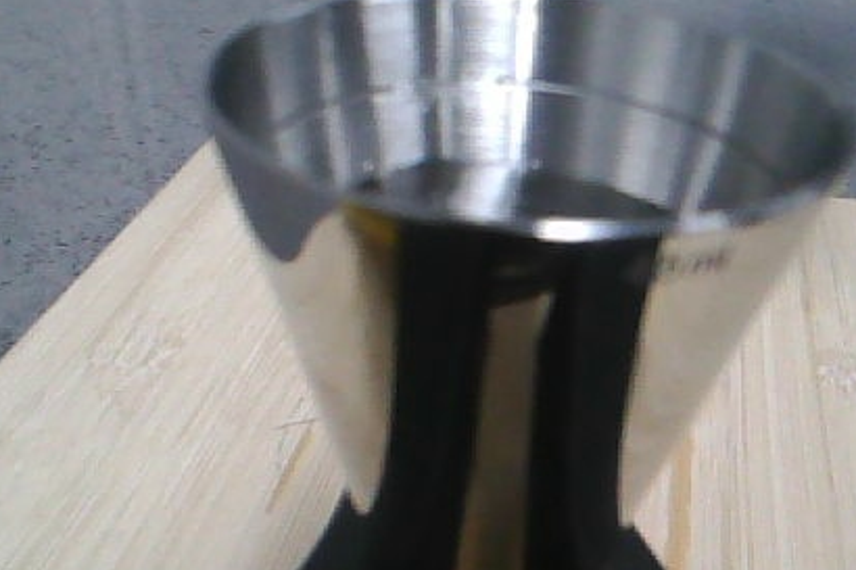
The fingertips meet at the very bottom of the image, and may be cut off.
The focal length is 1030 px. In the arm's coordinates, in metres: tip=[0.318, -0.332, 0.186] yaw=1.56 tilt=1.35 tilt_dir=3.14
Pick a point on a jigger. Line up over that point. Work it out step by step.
Jigger: at (452, 257)
Going straight down, the gripper lands at: (479, 559)
Error right in the image ≈ -0.002 m
Error up in the image ≈ -0.034 m (as if seen from straight overhead; perspective puts the point's pixel above the landing spot)
Image right, in the arm's axes = (cos(yaw), sin(yaw)) = (cos(1.56), sin(1.56)) = (0.011, 1.000)
Image up, in the arm's axes = (-sin(yaw), cos(yaw)) = (-1.000, 0.011)
Move = error right × image right + error up × image up = -0.002 × (0.011, 1.000) + (-0.034) × (-1.000, 0.011) = (0.034, -0.002) m
Target = tip + move = (0.318, -0.332) + (0.034, -0.002) = (0.352, -0.334) m
Distance to move = √(0.034² + (-0.002)²) = 0.034 m
Lined up before the move (within 0.02 m)? 0.034 ≥ 0.02, so no
